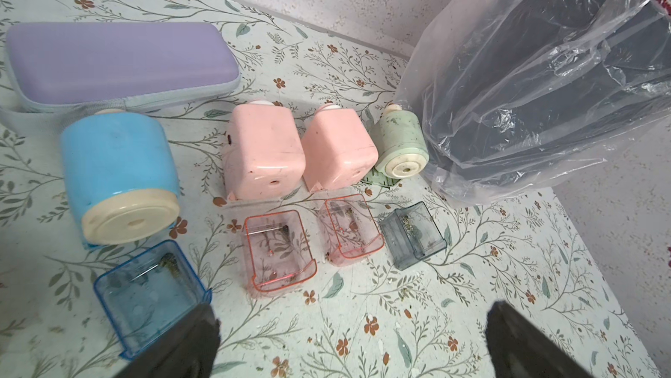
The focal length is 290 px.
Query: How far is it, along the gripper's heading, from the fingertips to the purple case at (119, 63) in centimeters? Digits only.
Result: 18.3
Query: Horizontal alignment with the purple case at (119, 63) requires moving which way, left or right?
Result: left
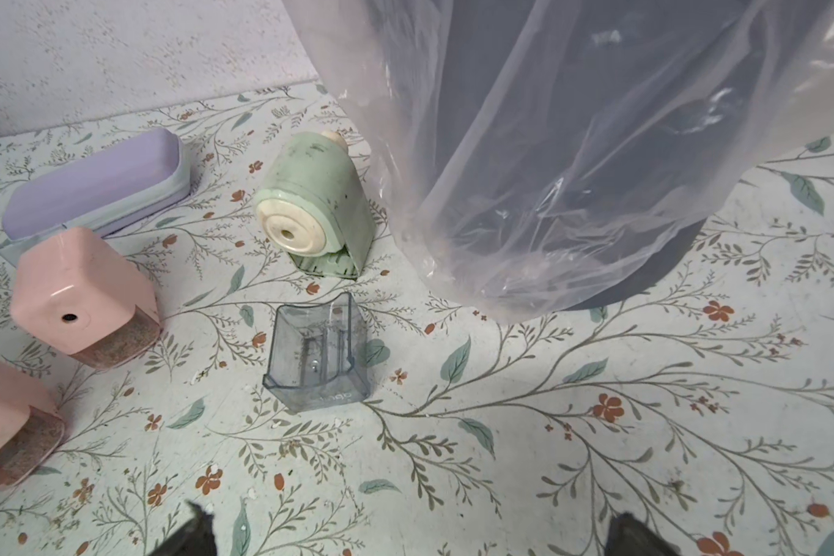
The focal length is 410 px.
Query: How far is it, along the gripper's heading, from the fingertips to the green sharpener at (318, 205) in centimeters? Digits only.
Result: 19.4
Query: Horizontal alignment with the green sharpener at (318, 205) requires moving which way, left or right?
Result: left
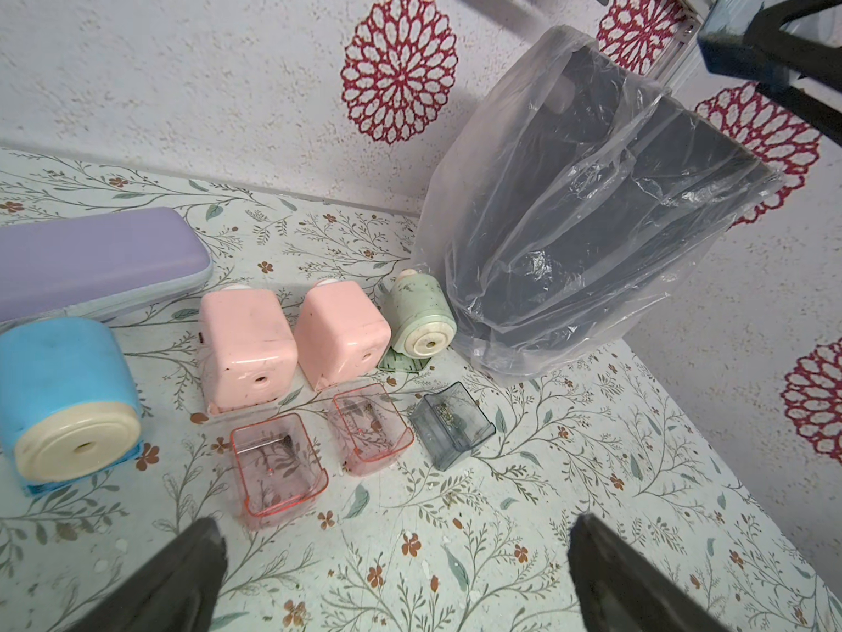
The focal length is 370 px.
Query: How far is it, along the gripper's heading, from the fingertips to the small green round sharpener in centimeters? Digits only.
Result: 23.0
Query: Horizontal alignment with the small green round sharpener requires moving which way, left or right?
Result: right
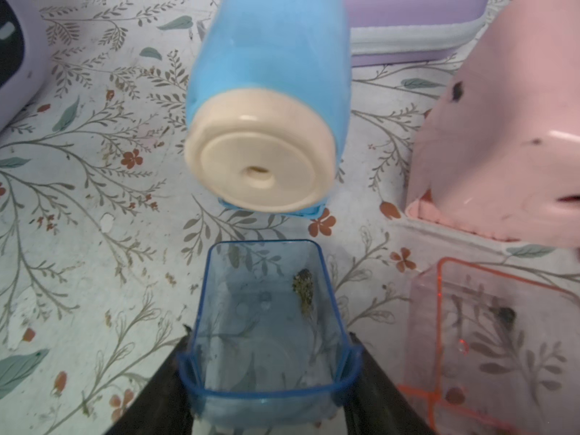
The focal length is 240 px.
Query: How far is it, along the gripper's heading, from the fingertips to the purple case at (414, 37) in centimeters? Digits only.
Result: 12.9
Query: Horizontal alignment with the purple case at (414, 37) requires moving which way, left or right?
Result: right
